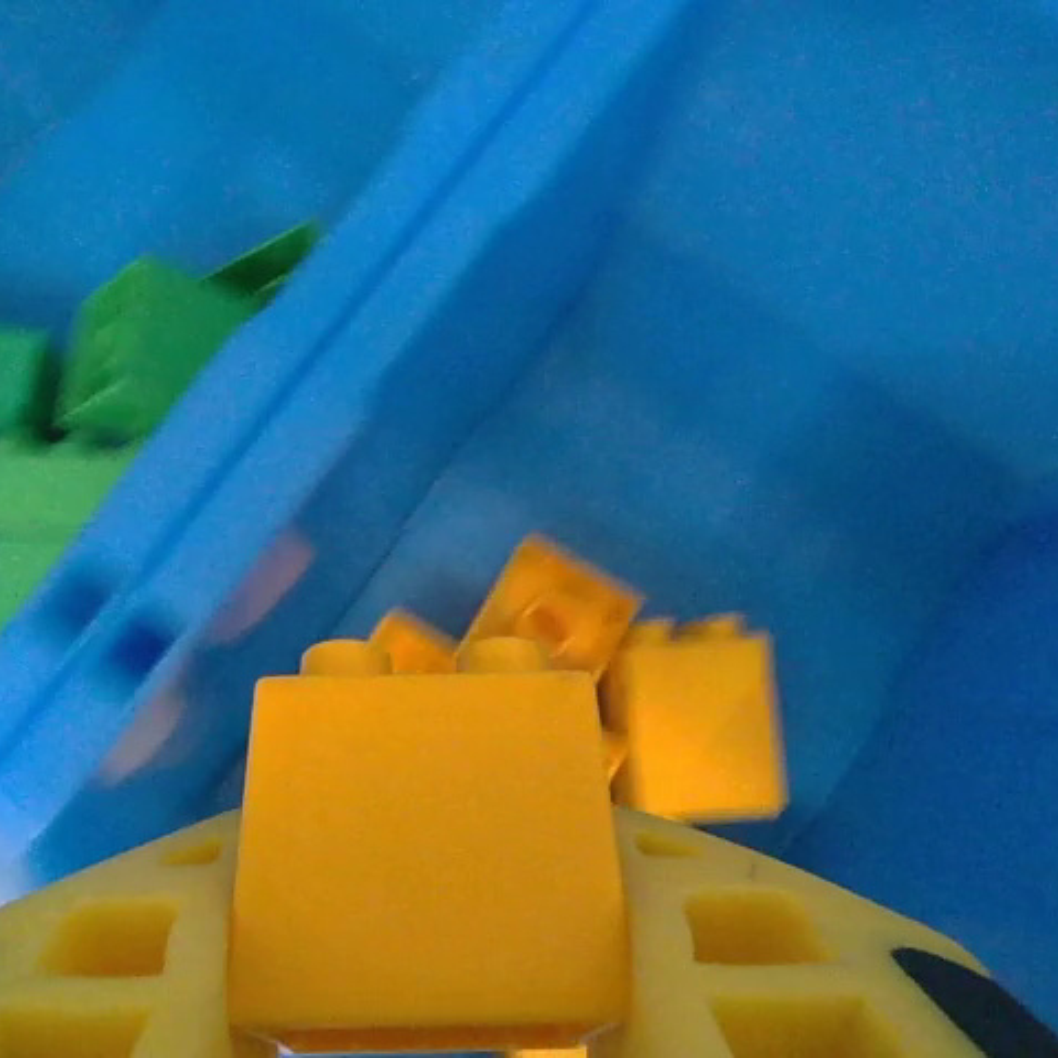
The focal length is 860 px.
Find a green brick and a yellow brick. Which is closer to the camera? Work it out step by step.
Green brick: at (16, 490), depth ≈ 19.9 cm
Yellow brick: at (428, 904), depth ≈ 7.1 cm
Depths: 7.1 < 19.9
Closer: yellow brick
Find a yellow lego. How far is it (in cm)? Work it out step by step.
Pixel: (552, 600)
Endpoints: (497, 584), (613, 651)
Size in the image = √((613 - 497)² + (651 - 584)²) = 134 px
Physical size ≈ 3.1 cm
Depth = focal length · physical size / size in the image = 860 · 3.1 / 134 = 19.9 cm
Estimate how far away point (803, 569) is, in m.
0.226
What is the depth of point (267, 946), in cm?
6.5
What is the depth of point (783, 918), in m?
0.067
